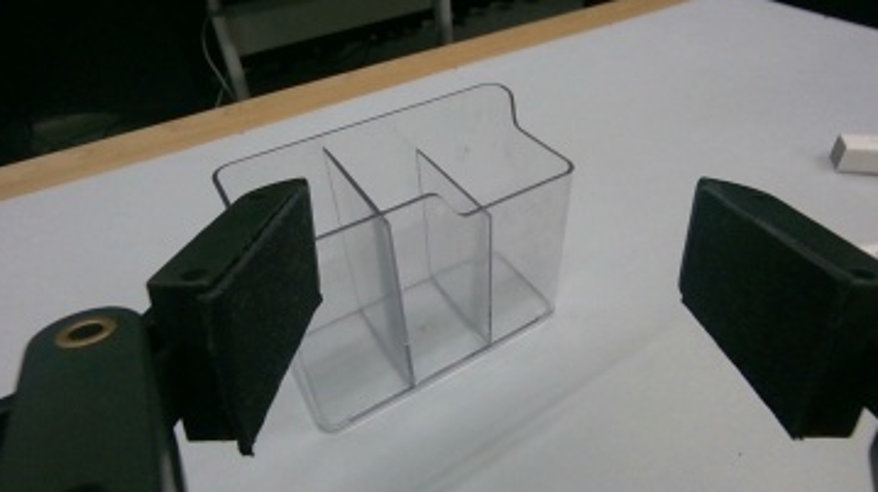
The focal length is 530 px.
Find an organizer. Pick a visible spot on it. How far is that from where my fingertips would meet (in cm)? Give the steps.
Where the fingertips would meet: pixel (512, 244), depth ≈ 11.2 cm
Organizer: pixel (416, 226), depth ≈ 18.2 cm
Forward = object depth - fingertip depth = 18.2 - 11.2 = 7.0 cm
Right of the fingertips ≈ -2.6 cm
Down from the fingertips ≈ -0.5 cm
Straight-line distance = √(forward² + right² + down²) = √(7.0² + (-2.6)² + (-0.5)²) = 7.5 cm
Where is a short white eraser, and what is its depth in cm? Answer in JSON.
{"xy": [866, 155], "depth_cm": 34.2}
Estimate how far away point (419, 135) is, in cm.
24.0
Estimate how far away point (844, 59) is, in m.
0.492
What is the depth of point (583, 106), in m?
0.438
